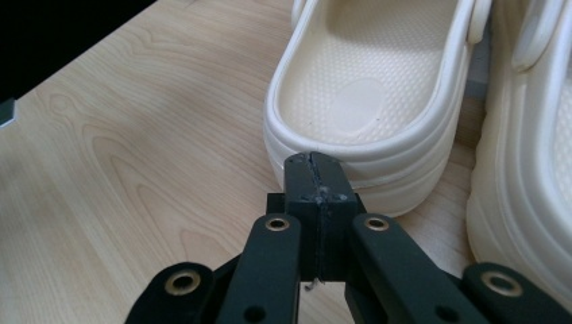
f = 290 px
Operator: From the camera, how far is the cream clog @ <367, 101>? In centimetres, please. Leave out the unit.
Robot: 15.8
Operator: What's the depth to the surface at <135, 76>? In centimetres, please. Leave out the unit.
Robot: 30.5
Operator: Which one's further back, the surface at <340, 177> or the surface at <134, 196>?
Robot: surface at <134, 196>
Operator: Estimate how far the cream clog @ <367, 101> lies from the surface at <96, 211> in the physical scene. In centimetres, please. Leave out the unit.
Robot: 20.0
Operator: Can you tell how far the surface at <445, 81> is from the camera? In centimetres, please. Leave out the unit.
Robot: 10.3
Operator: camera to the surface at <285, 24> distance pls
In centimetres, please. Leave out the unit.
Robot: 28.6
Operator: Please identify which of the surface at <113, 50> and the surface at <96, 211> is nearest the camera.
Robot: surface at <96, 211>
